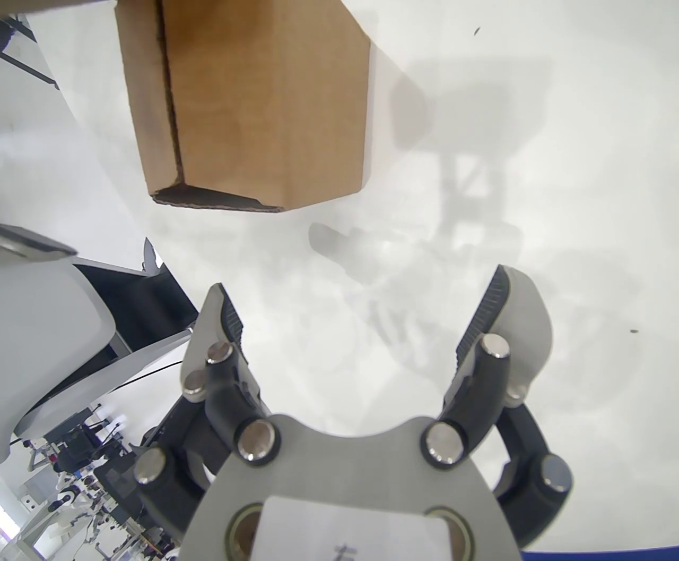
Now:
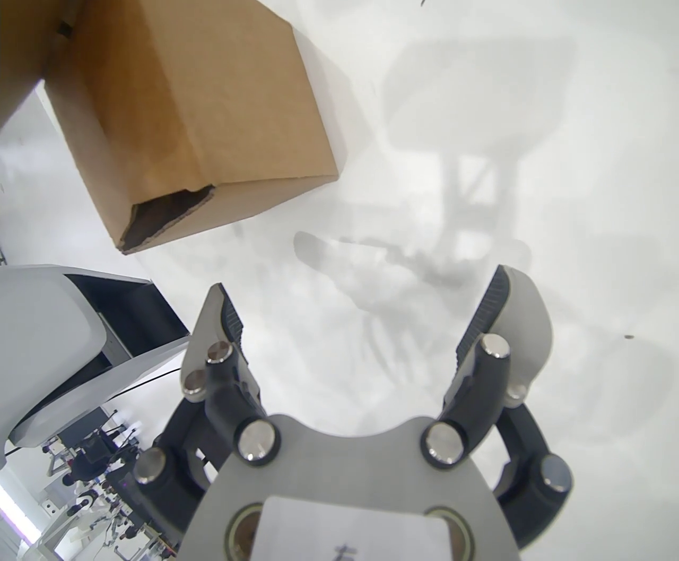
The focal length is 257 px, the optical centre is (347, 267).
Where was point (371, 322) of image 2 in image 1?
[377, 305]
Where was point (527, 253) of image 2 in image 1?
[513, 241]
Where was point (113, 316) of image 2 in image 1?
[113, 309]
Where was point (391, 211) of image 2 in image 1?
[398, 205]
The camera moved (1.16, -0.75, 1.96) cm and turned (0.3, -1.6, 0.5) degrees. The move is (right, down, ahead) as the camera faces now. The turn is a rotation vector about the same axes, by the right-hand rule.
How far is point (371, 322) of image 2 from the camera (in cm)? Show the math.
Match in image 1: (377, 305)
Lens distortion: small
With the camera's turn undone = (377, 305) rotated by (-0.3, 1.6, -0.5) degrees = (385, 306)
Parallax in y = 306 - 322 = -16 px
Pixels from centre = 306 - 267 = 39 px
Depth = (focal length * move down - pixels from centre * move ahead) / parallax = (257 * (-0.75) - 39 * 1.96) / (-16) = (-192.75 - 76.44) / (-16) = -269.19 / (-16) = 16.8 cm
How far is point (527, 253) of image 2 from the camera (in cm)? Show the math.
Match in image 1: (513, 241)
Lens distortion: small
With the camera's turn undone = (513, 241) rotated by (-0.3, 1.6, -0.5) degrees = (523, 240)
Parallax in y = 240 - 253 = -13 px
Pixels from centre = 240 - 267 = -27 px
Depth = (focal length * move down - pixels from centre * move ahead) / parallax = (257 * (-0.75) - (-27) * 1.96) / (-13) = (-192.75 - (-52.92)) / (-13) = -139.83 / (-13) = 10.8 cm
